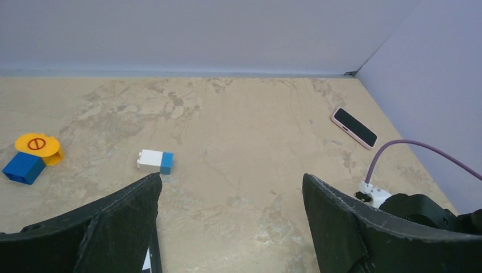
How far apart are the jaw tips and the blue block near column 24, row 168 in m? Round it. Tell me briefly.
About 0.41 meters from the blue block near column 24, row 168.
